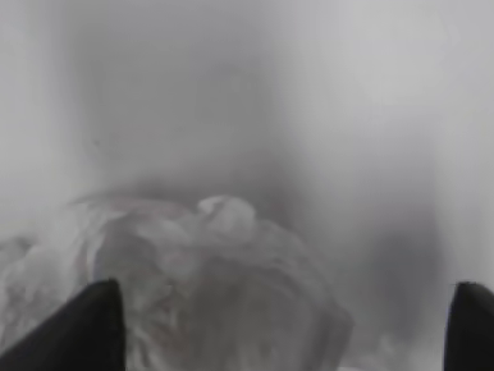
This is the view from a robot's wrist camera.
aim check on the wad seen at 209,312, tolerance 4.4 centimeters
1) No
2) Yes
2)
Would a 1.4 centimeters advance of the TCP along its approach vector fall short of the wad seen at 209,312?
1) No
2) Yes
2)
